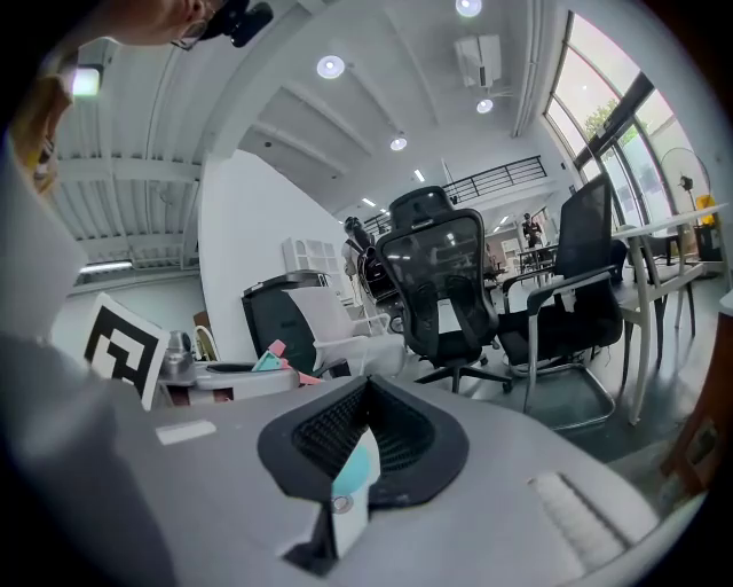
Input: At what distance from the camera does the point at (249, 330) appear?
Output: Approx. 1.145m.
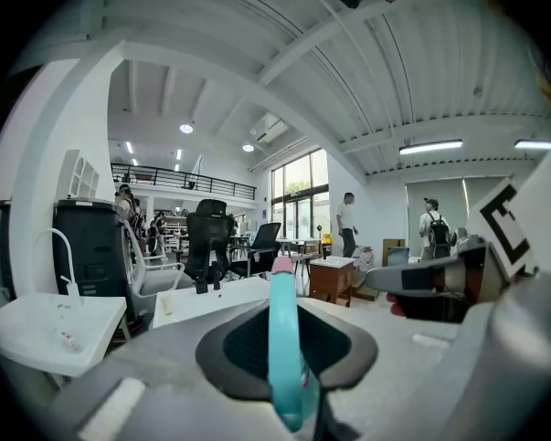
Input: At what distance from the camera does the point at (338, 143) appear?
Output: Approx. 2.232m.
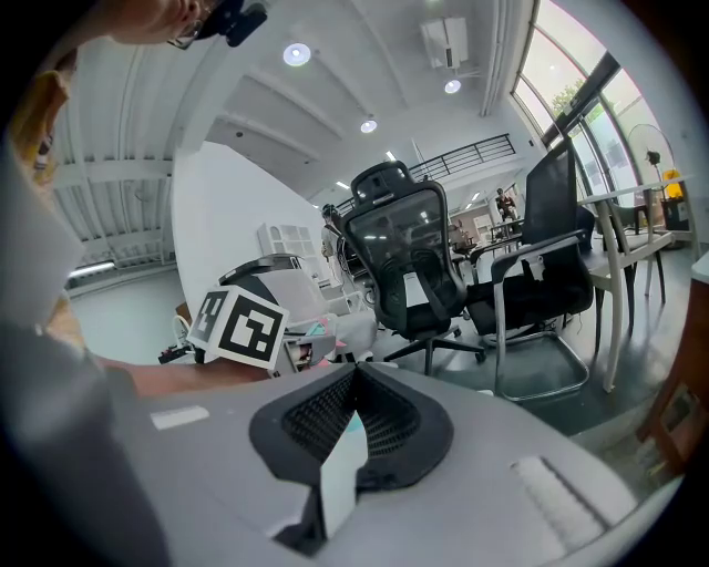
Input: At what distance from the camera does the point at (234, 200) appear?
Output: Approx. 2.098m.
